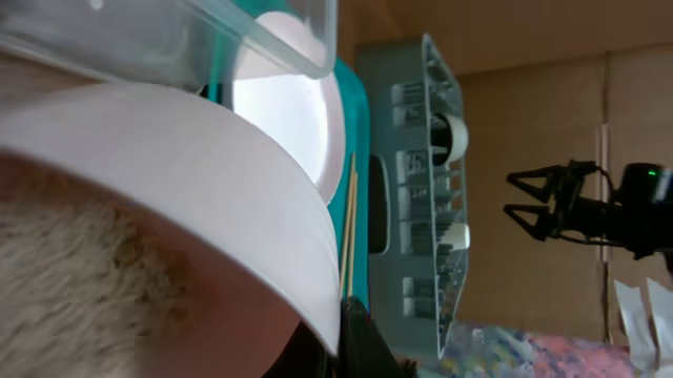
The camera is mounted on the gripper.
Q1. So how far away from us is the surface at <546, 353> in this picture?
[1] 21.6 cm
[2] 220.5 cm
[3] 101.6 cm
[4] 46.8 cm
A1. 3

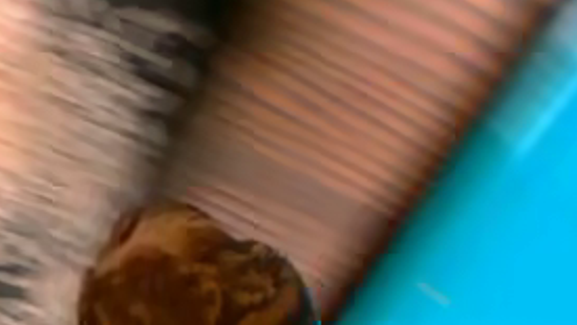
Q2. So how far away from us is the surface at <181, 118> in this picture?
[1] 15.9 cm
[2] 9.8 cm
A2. 1

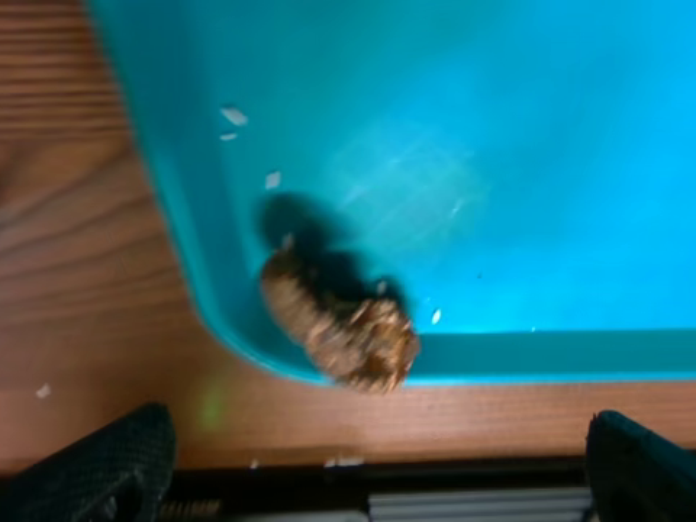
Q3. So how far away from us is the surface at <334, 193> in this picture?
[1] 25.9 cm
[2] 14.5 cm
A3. 2

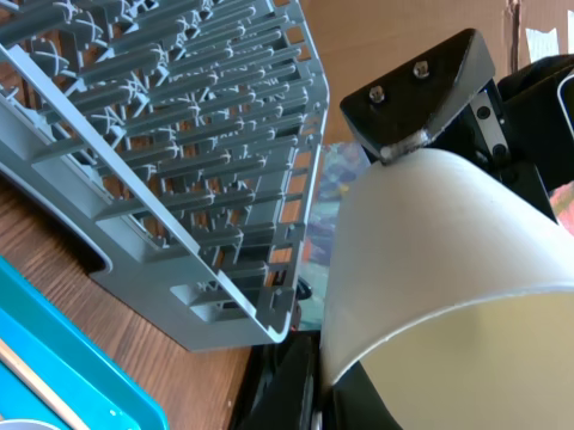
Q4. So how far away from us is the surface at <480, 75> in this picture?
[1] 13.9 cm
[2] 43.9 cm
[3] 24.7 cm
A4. 1

